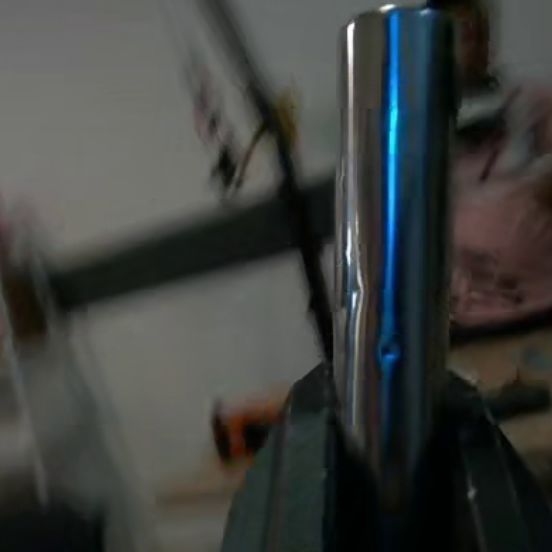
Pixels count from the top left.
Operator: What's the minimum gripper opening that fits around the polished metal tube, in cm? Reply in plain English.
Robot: I'd estimate 1.6 cm.
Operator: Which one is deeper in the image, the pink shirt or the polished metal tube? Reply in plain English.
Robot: The pink shirt is the farther one.
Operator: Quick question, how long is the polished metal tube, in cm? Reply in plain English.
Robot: Approximately 6.9 cm.
